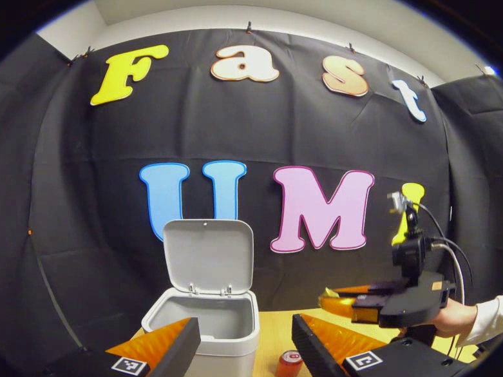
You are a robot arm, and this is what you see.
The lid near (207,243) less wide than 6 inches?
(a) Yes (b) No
(b) No
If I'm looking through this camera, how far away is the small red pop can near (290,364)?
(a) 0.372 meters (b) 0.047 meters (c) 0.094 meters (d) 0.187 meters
(a) 0.372 meters
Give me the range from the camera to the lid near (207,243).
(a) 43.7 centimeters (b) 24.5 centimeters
(a) 43.7 centimeters
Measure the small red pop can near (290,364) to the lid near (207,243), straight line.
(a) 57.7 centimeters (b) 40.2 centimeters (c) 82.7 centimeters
(b) 40.2 centimeters
